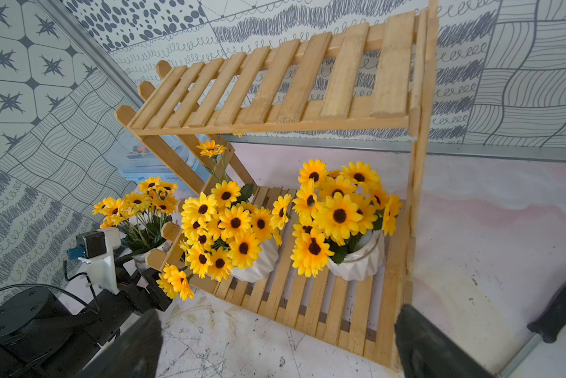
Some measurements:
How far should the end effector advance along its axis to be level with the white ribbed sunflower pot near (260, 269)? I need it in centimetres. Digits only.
21.0
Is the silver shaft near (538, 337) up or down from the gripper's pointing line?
down
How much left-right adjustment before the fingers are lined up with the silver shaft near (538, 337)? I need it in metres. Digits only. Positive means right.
0.277
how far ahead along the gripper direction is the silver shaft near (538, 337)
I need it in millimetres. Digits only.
100
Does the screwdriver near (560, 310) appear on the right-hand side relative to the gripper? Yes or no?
Yes.
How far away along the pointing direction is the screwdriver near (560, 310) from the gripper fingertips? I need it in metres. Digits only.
0.111
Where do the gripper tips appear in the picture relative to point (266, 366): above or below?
Above.
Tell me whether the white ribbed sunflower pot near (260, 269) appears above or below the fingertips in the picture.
Above.
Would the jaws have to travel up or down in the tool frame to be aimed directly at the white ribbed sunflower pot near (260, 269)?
down
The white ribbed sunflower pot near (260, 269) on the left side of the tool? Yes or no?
Yes.
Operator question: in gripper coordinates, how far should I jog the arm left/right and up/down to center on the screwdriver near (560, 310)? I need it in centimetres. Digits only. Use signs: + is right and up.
[29.8, -13.6]
